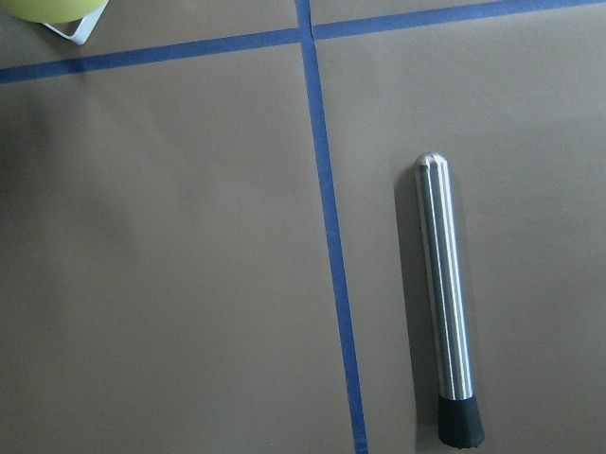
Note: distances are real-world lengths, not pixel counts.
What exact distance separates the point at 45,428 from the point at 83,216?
16.4cm

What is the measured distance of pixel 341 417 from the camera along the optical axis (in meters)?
0.333

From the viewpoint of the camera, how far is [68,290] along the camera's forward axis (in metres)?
0.317

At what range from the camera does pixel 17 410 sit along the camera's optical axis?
32.5 centimetres

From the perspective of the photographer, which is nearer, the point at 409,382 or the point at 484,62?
the point at 484,62

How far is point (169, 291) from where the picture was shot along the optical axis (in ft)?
1.046

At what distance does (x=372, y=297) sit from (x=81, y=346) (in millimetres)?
216

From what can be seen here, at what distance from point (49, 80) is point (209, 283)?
177 millimetres

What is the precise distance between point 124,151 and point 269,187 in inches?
4.08

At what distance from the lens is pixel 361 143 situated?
31.1cm

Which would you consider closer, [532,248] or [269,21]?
[269,21]

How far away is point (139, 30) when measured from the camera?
29.9cm

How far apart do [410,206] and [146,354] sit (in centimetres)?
22.1

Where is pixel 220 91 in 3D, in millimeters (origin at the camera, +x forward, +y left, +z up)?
(305, 58, 96)

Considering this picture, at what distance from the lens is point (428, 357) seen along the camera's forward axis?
33.0 cm

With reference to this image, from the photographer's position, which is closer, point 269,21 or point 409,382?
point 269,21

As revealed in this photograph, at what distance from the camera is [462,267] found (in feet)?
1.059

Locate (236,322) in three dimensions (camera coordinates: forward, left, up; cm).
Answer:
(32.3, 4.9, -6.8)

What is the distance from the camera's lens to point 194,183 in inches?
12.25

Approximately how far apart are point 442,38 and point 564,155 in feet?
0.399

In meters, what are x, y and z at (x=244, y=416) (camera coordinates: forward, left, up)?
(0.331, 0.044, -0.141)
